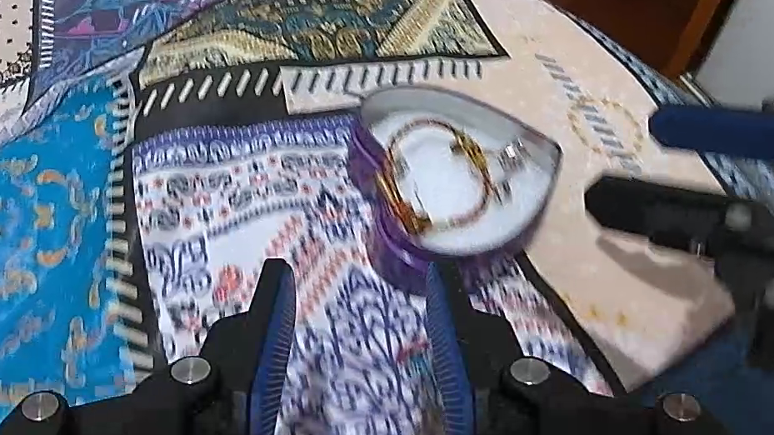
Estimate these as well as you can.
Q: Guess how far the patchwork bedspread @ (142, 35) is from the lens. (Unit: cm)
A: I'd estimate 36.7 cm.
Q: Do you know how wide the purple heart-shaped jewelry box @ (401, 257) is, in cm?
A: Somewhere near 8.8 cm.
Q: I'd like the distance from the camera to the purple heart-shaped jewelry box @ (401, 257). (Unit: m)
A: 0.193 m.
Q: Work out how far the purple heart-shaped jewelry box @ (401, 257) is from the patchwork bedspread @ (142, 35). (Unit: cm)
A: I get 28.5 cm.
